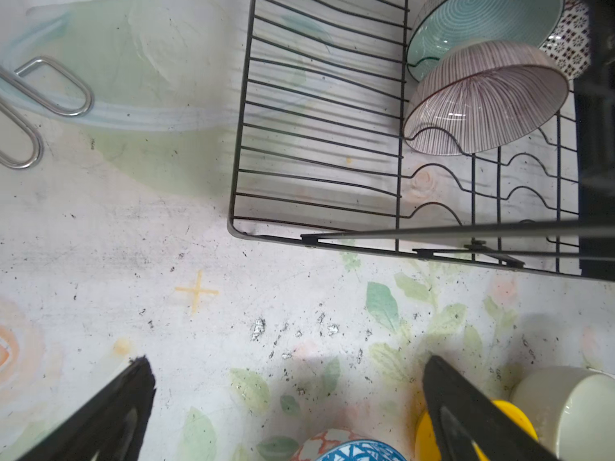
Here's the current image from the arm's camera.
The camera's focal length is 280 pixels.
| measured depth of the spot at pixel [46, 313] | 18.6 centimetres |
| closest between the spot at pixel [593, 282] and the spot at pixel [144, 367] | the spot at pixel [144, 367] |
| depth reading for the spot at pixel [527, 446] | 6.6 centimetres |
